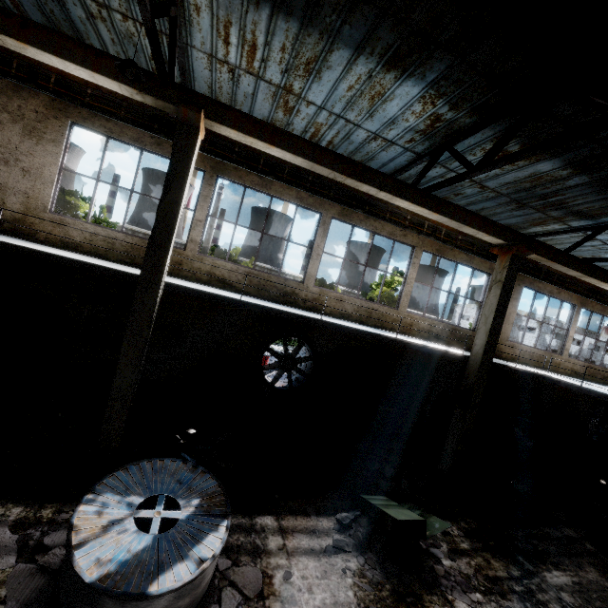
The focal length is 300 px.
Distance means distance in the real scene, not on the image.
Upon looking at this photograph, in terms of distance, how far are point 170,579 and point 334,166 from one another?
8218 millimetres

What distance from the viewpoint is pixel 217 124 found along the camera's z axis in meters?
6.87

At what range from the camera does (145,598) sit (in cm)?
342

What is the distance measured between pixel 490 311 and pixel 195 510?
968 centimetres

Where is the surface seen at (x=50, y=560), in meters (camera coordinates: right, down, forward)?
(-3.56, 3.60, 4.27)

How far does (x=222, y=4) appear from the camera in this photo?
5848 mm

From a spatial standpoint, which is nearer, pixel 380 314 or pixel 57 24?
pixel 57 24

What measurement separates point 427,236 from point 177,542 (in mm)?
11937

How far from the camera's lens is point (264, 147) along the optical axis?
7.38 meters

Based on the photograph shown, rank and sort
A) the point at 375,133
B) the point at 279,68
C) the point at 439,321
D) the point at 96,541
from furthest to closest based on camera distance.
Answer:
the point at 439,321 → the point at 375,133 → the point at 279,68 → the point at 96,541

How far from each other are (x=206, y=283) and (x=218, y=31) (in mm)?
6380

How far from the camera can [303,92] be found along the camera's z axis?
7730mm

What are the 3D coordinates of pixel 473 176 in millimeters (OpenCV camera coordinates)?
(3933, -2964, 7051)

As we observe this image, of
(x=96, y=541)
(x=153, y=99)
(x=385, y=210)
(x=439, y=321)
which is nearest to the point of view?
(x=96, y=541)

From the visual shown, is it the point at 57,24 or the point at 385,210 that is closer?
the point at 57,24

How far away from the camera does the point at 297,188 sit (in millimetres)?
10445

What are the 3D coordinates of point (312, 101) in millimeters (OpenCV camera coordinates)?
(212, -5319, 7973)

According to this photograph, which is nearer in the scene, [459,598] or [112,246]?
[459,598]

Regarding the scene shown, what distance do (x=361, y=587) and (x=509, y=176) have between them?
10.8 meters

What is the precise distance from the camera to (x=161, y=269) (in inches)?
267

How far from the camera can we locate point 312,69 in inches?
272

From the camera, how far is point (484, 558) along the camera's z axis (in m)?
6.73

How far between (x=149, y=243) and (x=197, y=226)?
3289mm
